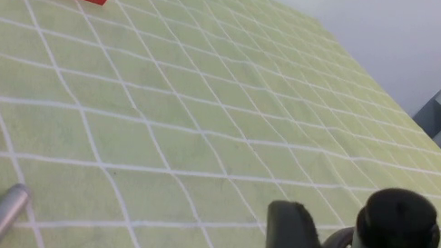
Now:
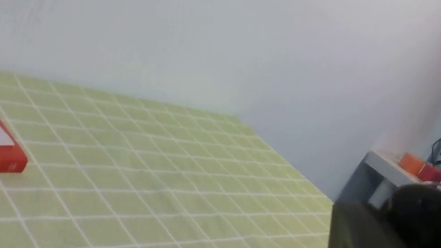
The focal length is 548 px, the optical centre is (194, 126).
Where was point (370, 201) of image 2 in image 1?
[434, 140]
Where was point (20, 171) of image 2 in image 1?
[101, 3]
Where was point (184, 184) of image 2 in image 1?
[267, 64]
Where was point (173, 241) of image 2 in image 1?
[258, 111]
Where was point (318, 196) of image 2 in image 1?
[400, 112]
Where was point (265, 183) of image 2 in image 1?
[347, 86]
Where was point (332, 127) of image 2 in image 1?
[412, 53]
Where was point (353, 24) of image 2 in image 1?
out of view
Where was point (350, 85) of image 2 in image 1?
out of view
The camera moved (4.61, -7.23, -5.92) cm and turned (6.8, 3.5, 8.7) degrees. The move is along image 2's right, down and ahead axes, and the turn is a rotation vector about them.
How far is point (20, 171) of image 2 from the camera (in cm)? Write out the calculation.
Match in image 1: (101, 3)
Lens distortion: small
Without the rotation = (101, 3) rotated by (-6.8, -3.5, -8.7) degrees = (56, 86)
Disparity in y = 86 - 171 = -85 px
Pixels from centre = 86 - 126 = -40 px
Depth = (focal length * move down - pixels from centre * move ahead) / disparity = (548 * (-7.23) - (-40) * (-5.92)) / (-85) = (-3962.04 - 236.8) / (-85) = -4198.84 / (-85) = 49.4 cm
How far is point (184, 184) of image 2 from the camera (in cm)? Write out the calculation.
Match in image 1: (267, 64)
Lens distortion: small
Without the rotation = (267, 64) rotated by (-6.8, -3.5, -8.7) degrees = (228, 122)
Disparity in y = 122 - 184 = -62 px
Pixels from centre = 122 - 126 = -4 px
Depth = (focal length * move down - pixels from centre * move ahead) / disparity = (548 * (-7.23) - (-4) * (-5.92)) / (-62) = (-3962.04 - 23.68) / (-62) = -3985.72 / (-62) = 64.3 cm
